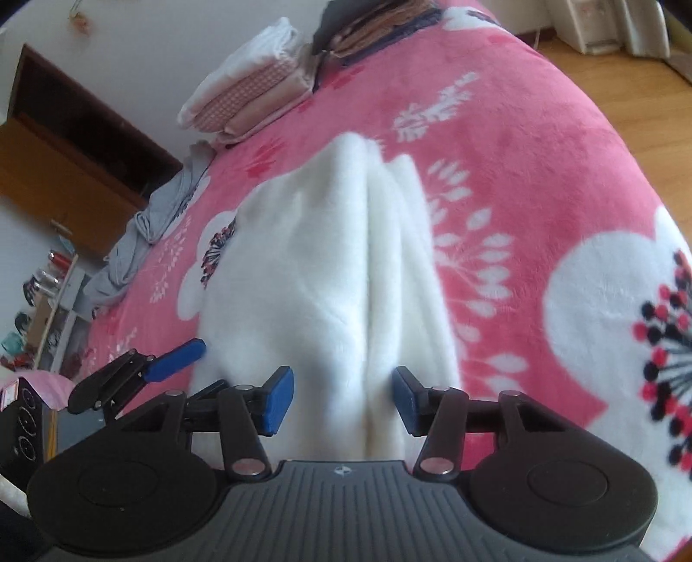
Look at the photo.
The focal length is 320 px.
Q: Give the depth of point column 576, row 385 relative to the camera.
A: about 130mm
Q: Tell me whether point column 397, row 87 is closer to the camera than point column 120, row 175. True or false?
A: true
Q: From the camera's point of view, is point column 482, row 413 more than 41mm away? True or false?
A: true
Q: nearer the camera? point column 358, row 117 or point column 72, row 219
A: point column 358, row 117
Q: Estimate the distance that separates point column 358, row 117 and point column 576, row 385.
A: about 401mm
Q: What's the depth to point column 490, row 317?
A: about 176mm
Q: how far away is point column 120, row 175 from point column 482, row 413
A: about 3034mm
